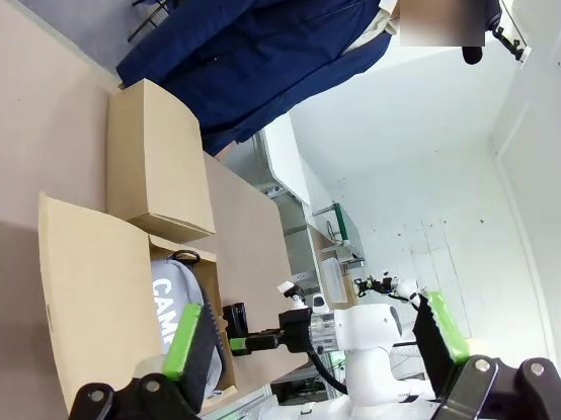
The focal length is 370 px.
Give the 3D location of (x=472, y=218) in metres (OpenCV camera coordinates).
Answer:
(1.968, 0.081, 3.422)

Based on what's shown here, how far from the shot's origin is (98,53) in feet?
5.414

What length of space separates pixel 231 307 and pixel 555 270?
319.6 cm

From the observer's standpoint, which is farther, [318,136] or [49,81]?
[318,136]

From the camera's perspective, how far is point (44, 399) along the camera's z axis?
1.037ft

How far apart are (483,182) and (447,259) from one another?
3.075 feet

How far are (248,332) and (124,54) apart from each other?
5.959 feet

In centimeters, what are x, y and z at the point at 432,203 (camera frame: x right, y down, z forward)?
(157.9, -6.5, 359.1)

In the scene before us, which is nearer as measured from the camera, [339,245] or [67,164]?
[67,164]

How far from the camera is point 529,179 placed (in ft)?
9.552

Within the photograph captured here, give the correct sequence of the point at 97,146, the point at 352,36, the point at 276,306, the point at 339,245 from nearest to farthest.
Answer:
the point at 97,146, the point at 352,36, the point at 276,306, the point at 339,245

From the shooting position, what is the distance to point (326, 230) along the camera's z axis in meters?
2.627

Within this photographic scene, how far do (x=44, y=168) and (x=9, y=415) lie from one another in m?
0.312

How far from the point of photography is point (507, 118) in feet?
9.993

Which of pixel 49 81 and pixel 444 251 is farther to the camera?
pixel 444 251

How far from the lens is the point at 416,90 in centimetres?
275.3

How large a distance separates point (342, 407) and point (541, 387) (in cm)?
102.5

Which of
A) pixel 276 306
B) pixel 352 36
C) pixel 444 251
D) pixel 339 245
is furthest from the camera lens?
pixel 444 251

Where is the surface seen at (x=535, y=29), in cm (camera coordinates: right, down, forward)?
(195.4, -141.2, 210.7)

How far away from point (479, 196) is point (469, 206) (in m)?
0.166

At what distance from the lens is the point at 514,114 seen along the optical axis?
2.886 m

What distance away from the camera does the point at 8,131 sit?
0.368 m

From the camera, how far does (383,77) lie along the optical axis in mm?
2589
